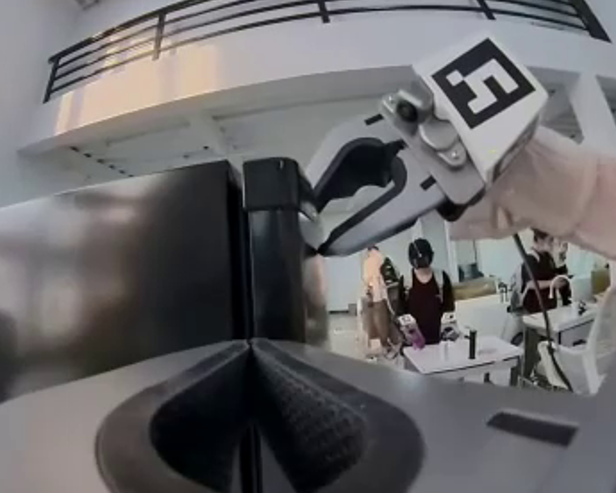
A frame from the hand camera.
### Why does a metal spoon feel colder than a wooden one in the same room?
Metal conducts heat away from your hand faster than wood does.

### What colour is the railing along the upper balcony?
Black

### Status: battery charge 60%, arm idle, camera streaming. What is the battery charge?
60%

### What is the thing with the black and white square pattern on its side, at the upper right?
It is a hand-held gripper with a marker on it.

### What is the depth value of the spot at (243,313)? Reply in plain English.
I'd estimate 14.6 cm.

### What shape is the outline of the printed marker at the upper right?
Square

